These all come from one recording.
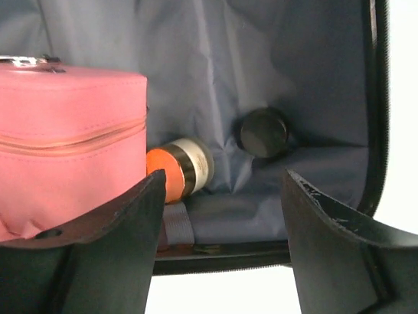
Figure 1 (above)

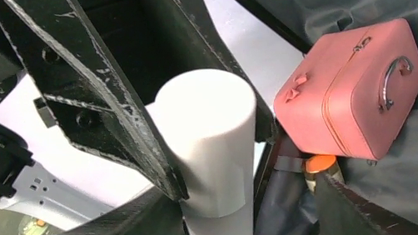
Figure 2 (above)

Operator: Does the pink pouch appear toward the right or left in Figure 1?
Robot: left
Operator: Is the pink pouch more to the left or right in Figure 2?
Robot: right
